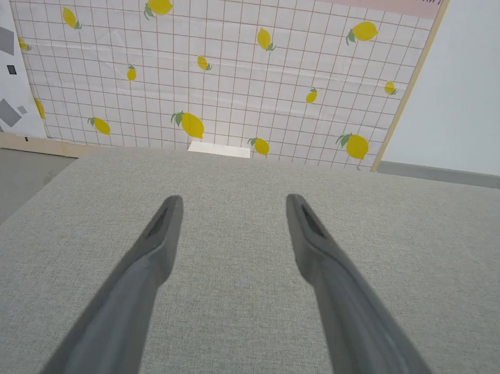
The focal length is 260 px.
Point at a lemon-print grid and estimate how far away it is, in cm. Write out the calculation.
Position in the image: (244, 96)
Opposite edges: (25, 57), (403, 90)
Size in pixels = √((403 - 25)² + (90 - 57)²) = 379 px
Actual size ≈ 121.8 cm
Depth = focal length × actual size / size in pixels = 260 × 121.8 / 379 = 83.6 cm
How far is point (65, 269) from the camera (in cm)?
23.9
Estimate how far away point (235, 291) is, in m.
0.228
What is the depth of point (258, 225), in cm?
29.8
